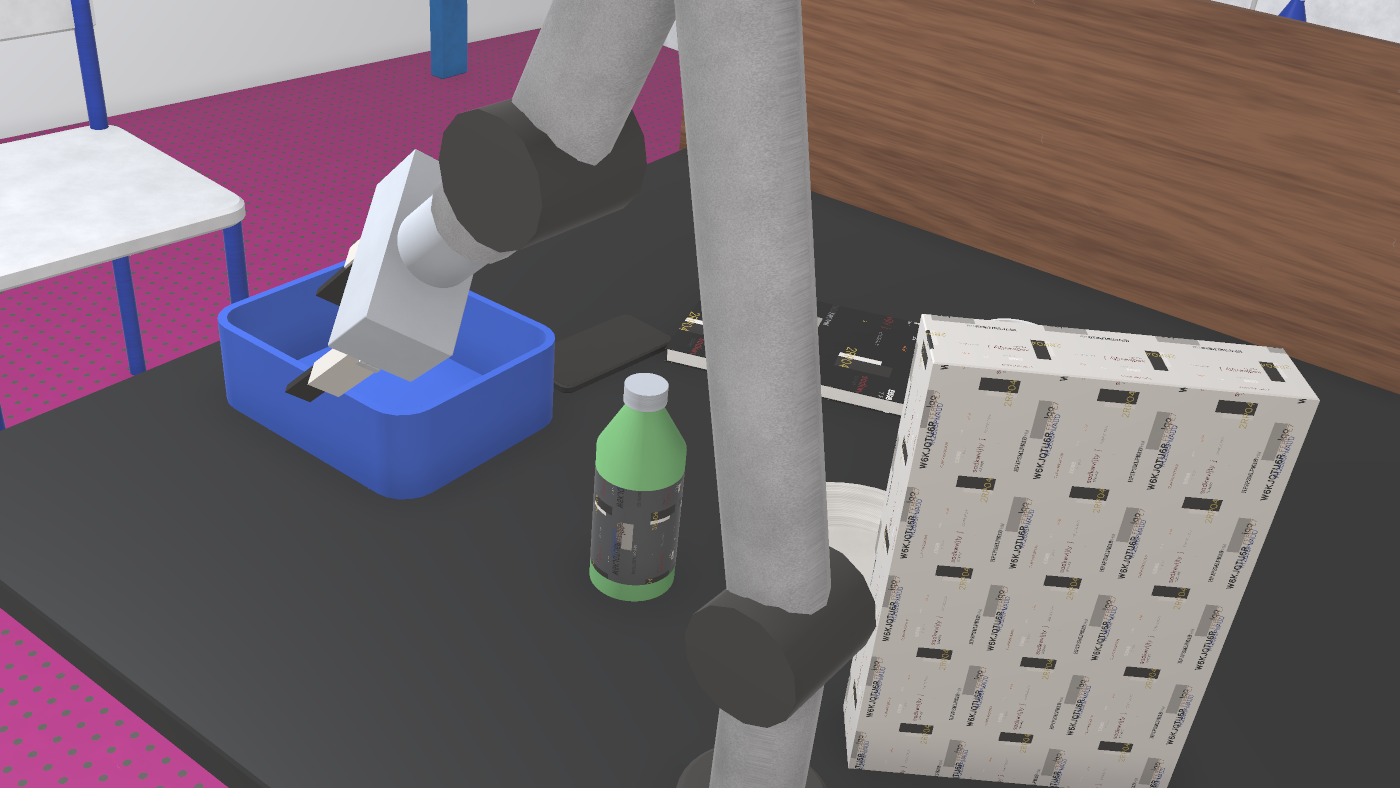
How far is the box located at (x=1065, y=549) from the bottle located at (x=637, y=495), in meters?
The actual distance between the box located at (x=1065, y=549) and the bottle located at (x=637, y=495) is close to 0.297 m.
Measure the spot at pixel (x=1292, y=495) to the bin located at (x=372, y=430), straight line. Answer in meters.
The distance separating the spot at pixel (x=1292, y=495) and the bin located at (x=372, y=430) is roughly 0.783 m.
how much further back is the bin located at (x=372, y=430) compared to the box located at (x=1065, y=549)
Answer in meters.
Along the optical axis, the bin located at (x=372, y=430) is offset behind the box located at (x=1065, y=549) by 0.268 m.
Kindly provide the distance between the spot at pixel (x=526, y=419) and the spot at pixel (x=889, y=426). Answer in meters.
From the spot at pixel (x=526, y=419) to the spot at pixel (x=889, y=426) it is 0.327 m.
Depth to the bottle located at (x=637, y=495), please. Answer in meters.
The photo places the bottle located at (x=637, y=495) at a depth of 0.892 m.
